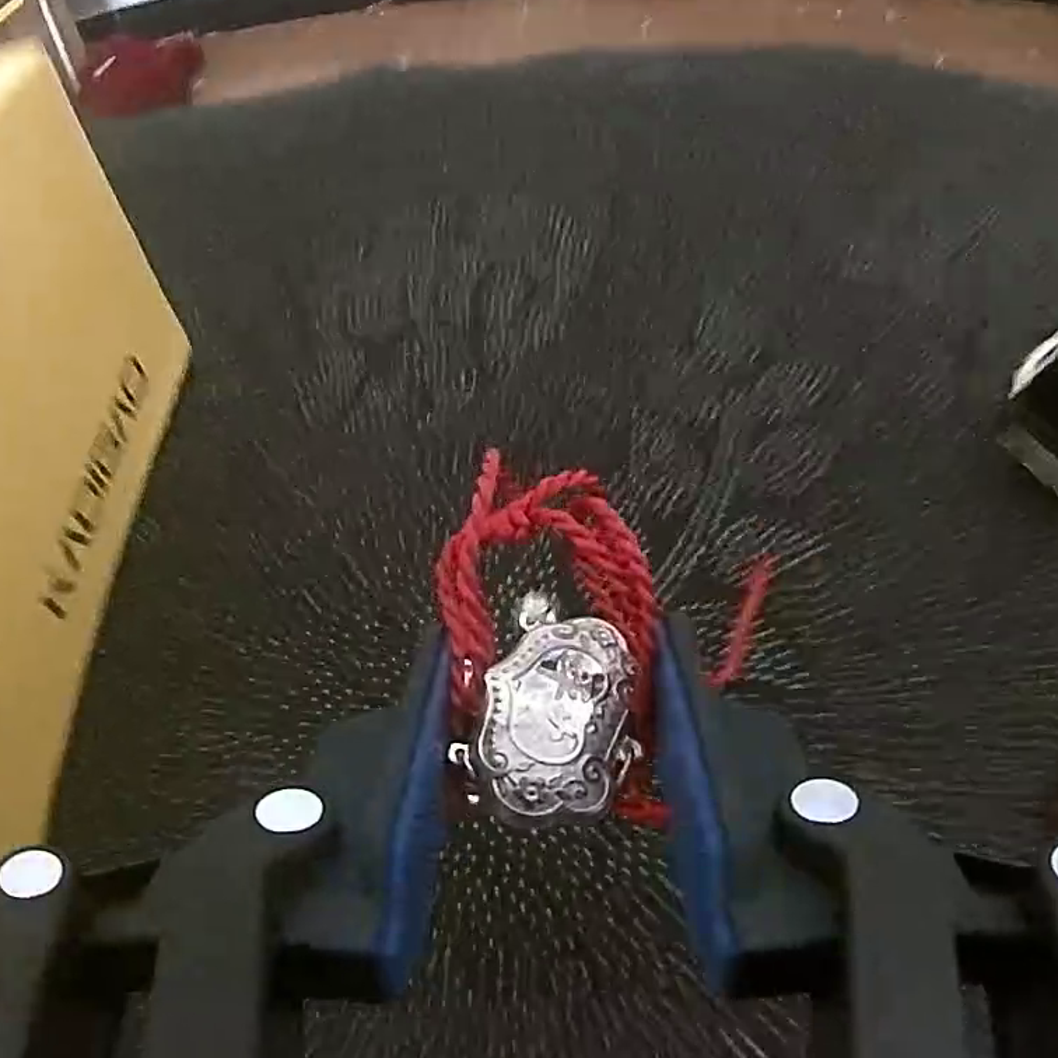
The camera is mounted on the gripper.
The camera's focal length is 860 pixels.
The photo places the dark patterned cloth at a depth of twenty-five centimetres.
The camera is separated from the silver pendant @ (552, 750) by eleven centimetres.
A grasp on the silver pendant @ (552, 750) requires a jaw opening of about two centimetres.
